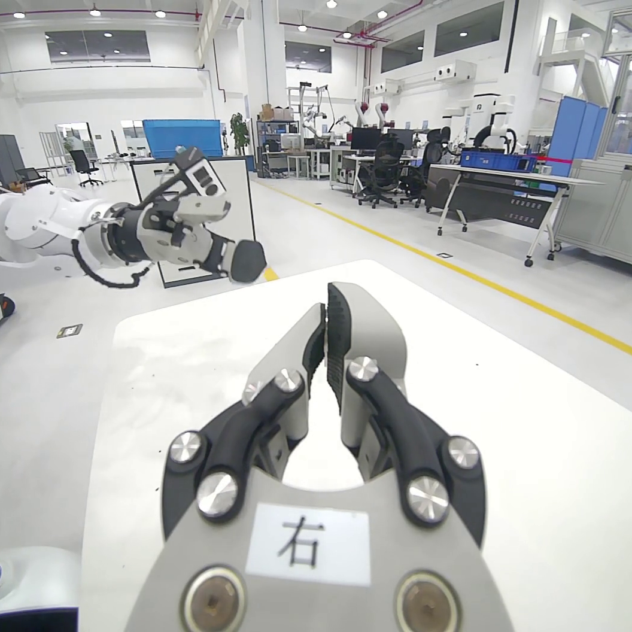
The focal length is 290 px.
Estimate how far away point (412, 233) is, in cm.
334.0
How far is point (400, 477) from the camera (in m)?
0.061
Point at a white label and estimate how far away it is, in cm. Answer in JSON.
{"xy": [293, 543], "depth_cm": 4.9}
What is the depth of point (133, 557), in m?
0.230
